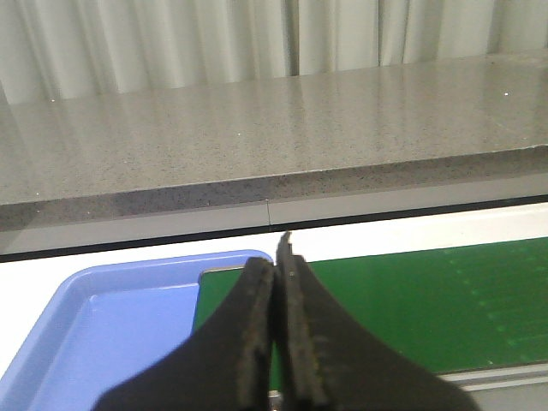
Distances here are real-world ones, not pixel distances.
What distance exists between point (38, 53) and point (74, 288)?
854 millimetres

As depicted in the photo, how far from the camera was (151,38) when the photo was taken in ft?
3.73

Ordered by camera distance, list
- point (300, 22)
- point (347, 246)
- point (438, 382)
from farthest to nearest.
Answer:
point (300, 22) → point (347, 246) → point (438, 382)

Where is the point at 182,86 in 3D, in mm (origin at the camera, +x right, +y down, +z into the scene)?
(-258, -281, 1180)

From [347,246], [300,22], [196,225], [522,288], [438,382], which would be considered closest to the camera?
[438,382]

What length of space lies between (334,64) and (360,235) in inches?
28.22

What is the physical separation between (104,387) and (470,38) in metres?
1.19

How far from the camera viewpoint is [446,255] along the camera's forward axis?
1.421ft

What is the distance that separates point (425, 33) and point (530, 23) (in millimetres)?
293

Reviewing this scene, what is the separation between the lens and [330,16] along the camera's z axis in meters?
1.14

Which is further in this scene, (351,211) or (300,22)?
(300,22)

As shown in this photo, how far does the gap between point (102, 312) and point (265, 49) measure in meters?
0.86

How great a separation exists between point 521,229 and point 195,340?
0.61 meters

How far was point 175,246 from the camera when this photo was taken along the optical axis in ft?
2.04

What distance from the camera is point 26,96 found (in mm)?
1149

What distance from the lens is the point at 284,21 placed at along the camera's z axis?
1116 mm

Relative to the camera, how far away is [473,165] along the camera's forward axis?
1.967 feet

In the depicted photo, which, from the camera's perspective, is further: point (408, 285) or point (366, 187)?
point (366, 187)

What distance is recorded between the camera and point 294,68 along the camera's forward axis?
3.913 feet

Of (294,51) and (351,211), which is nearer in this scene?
(351,211)

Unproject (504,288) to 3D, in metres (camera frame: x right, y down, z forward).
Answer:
(0.208, 0.093, 0.382)

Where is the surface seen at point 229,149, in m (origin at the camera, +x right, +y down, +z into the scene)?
(-0.077, -0.062, 0.702)

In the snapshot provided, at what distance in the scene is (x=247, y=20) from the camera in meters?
1.13
